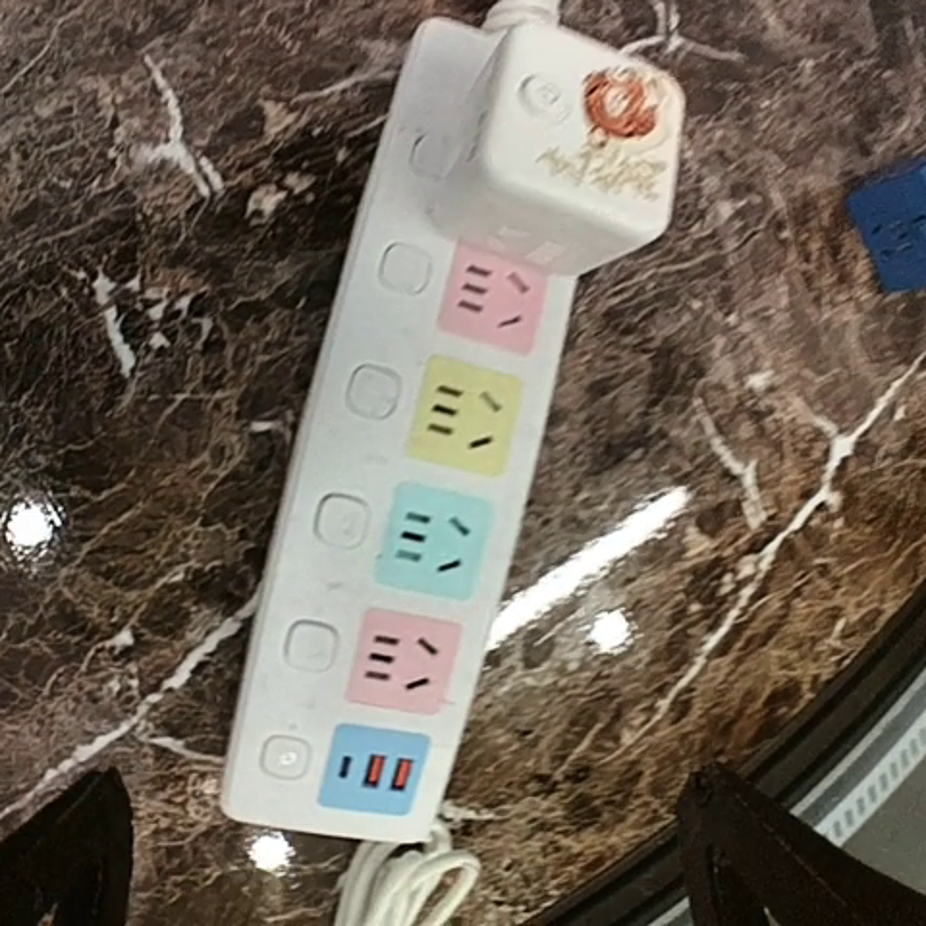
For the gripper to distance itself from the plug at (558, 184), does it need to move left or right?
left
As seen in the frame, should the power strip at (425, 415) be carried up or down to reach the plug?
up
